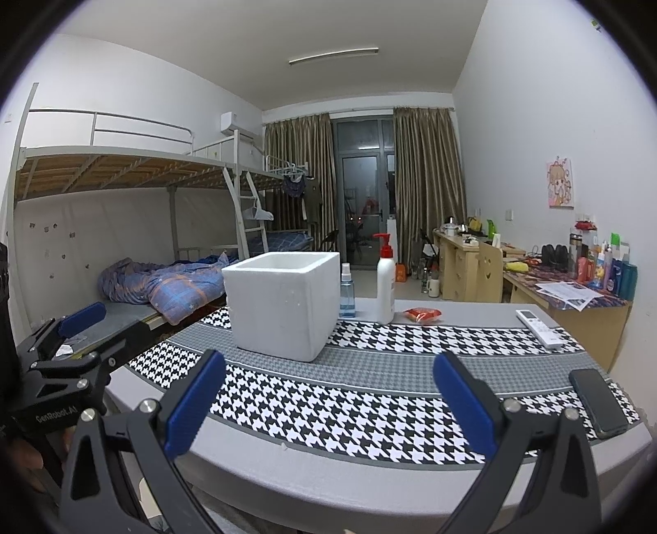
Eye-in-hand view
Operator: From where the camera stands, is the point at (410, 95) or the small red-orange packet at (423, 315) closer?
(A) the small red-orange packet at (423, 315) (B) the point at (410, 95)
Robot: A
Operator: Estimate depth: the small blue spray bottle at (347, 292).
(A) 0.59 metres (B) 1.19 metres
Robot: A
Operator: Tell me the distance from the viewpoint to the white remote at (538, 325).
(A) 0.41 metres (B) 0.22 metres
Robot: A
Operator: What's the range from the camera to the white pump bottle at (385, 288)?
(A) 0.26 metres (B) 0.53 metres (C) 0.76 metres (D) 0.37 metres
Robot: B
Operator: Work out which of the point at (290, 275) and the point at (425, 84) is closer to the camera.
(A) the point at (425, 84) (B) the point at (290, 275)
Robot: B
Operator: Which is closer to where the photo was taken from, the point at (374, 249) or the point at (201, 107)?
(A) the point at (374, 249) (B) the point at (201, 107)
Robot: B
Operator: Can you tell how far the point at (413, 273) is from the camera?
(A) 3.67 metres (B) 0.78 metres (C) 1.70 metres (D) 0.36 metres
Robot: A
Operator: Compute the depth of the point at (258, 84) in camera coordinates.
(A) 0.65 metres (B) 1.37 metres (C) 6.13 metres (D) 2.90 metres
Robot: D
